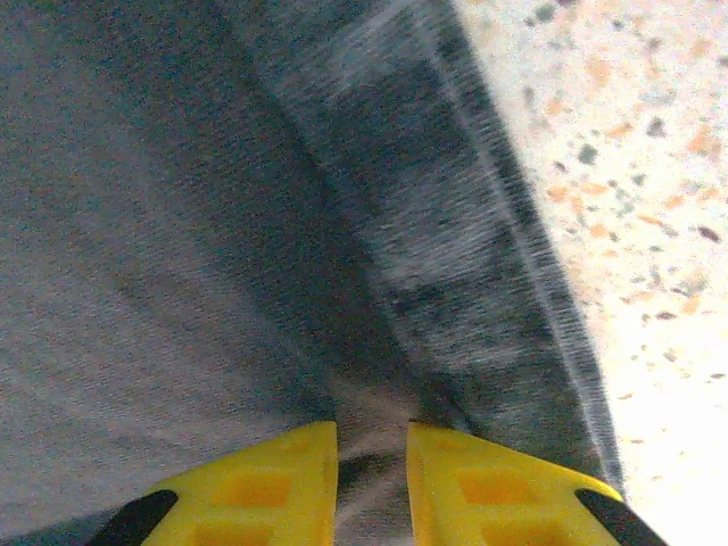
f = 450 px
Where does the cloth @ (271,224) sit laterally compared with the fingertips? In cm, please.
1.7 cm to the left

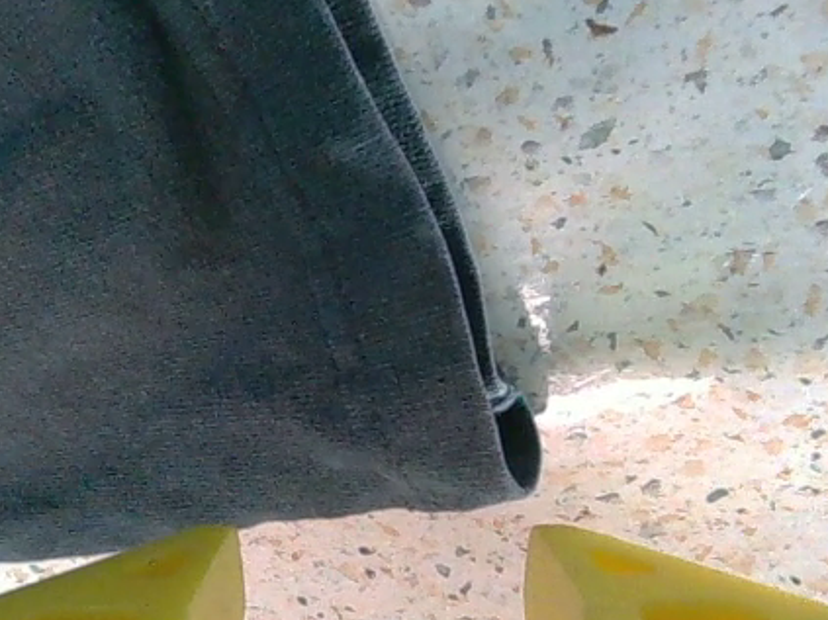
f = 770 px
Where does the cloth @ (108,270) sit laterally compared with the fingertips? In cm, please.
4.1 cm to the left

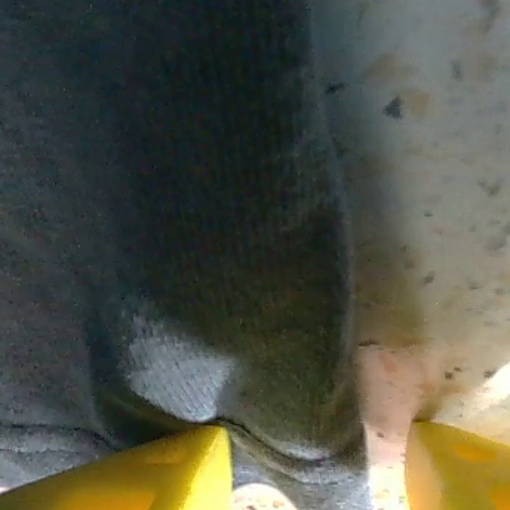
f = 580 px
Where does the cloth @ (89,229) sit laterally compared with the fingertips? In cm, please.
2.6 cm to the left

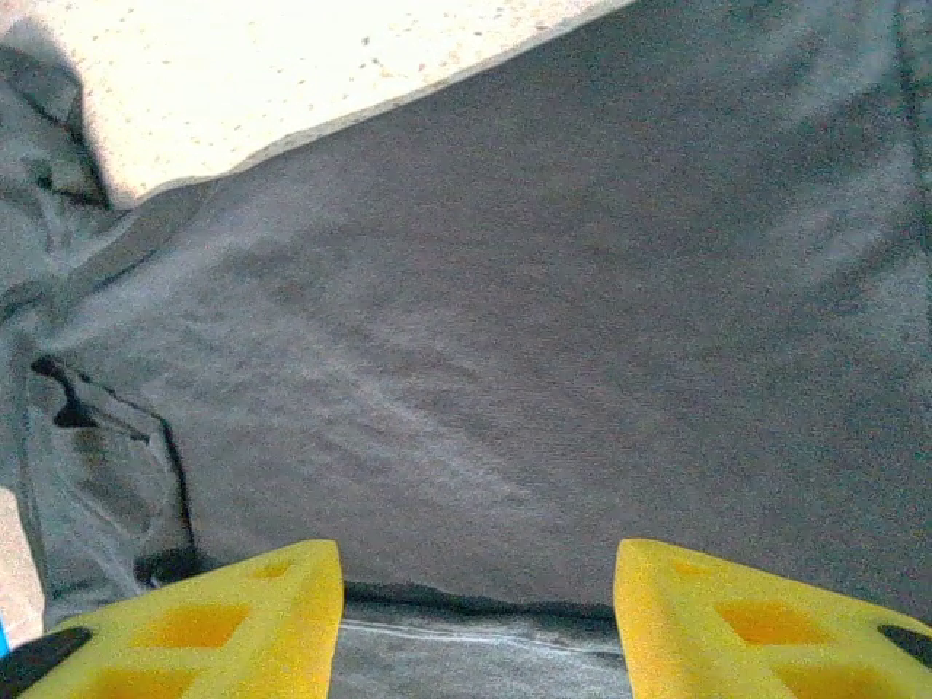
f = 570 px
Where does the cloth @ (587,299) sit laterally compared with the fingertips? In cm, please.
4.0 cm to the right

